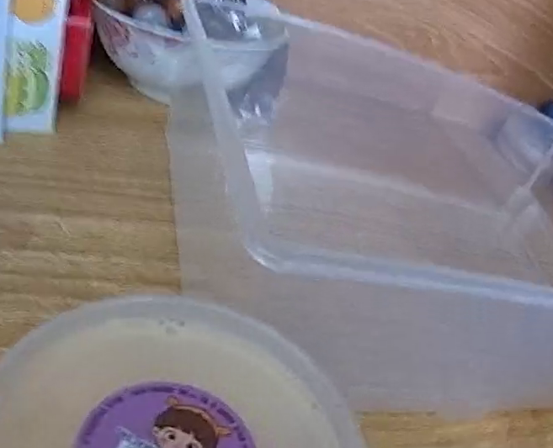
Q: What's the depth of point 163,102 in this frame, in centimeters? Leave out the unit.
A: 27.4
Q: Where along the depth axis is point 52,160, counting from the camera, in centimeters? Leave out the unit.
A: 21.0
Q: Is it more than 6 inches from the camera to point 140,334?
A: no
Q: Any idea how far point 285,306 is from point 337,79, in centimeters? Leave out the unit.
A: 17.0
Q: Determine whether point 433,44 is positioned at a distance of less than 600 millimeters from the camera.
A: yes
